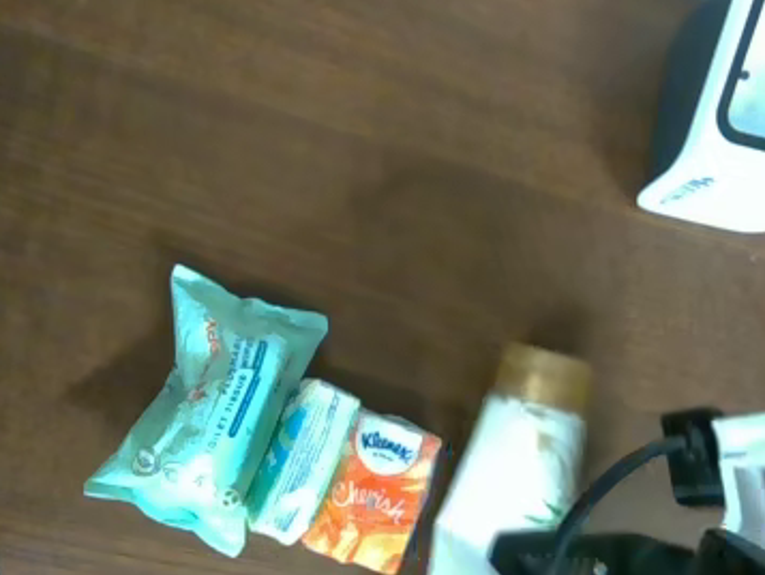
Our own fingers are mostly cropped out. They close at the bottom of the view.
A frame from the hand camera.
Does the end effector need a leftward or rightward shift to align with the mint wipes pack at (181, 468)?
left
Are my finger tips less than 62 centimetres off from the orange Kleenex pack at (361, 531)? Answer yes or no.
yes
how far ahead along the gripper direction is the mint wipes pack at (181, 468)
19 centimetres
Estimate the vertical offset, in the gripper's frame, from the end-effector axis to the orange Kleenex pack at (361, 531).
down 17 centimetres
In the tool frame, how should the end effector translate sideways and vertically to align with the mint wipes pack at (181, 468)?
left 8 centimetres; down 13 centimetres
